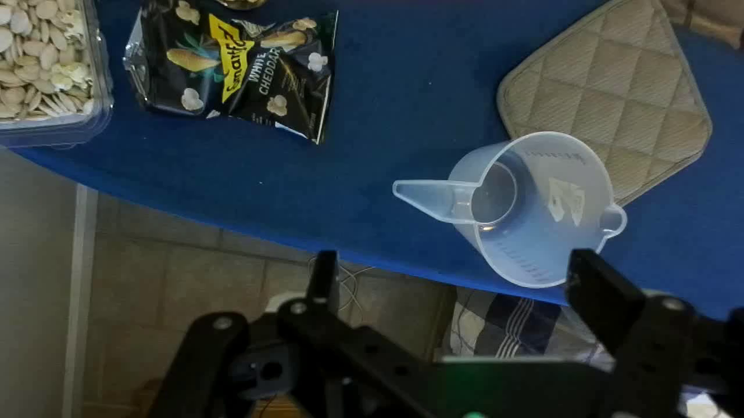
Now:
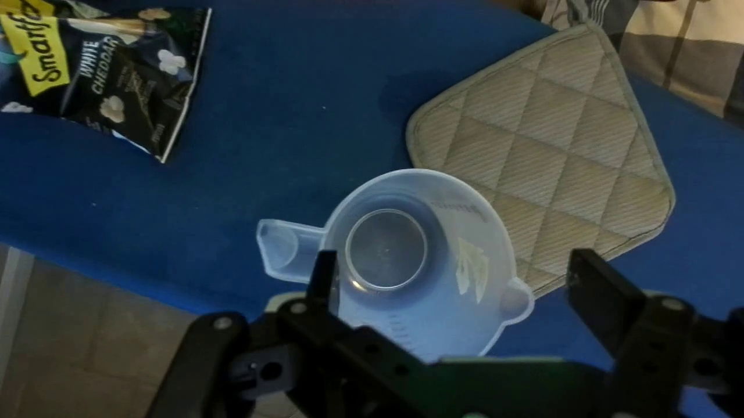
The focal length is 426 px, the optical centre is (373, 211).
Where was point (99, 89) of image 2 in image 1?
[265, 90]
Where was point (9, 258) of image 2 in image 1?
[78, 240]
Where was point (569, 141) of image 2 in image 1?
[627, 89]
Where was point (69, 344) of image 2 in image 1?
[141, 311]
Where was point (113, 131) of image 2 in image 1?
[275, 123]
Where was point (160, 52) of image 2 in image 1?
[311, 55]
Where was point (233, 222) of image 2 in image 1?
[367, 185]
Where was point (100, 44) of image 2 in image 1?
[267, 54]
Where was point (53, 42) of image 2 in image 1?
[242, 59]
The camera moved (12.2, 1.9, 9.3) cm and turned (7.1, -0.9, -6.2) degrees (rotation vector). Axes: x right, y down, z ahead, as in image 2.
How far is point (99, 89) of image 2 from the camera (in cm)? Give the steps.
Match in image 1: (265, 90)
Lens distortion: small
Corrected for the turn = (265, 90) rotated by (-7.1, 0.9, 6.2) degrees = (285, 135)
Parallax in x = 285 − 99 = 186 px
Pixels from centre = 285 − 373 = -88 px
Depth = (focal length × move right − pixels from centre × move ahead) / parallax = (426 × 12.2 − (-88) × 9.3) / 186 = (5197.2 − (-818.4)) / 186 = 6015.6 / 186 = 32.3 cm
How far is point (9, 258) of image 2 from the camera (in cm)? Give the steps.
Match in image 1: (78, 240)
Lens distortion: small
Corrected for the turn = (78, 240) rotated by (-7.1, 0.9, 6.2) degrees = (80, 261)
Parallax in x = 80 − 9 = 71 px
Pixels from centre = 80 − 373 = -293 px
Depth = (focal length × move right − pixels from centre × move ahead) / parallax = (426 × 12.2 − (-293) × 9.3) / 71 = (5197.2 − (-2724.9)) / 71 = 7922.1 / 71 = 111.6 cm
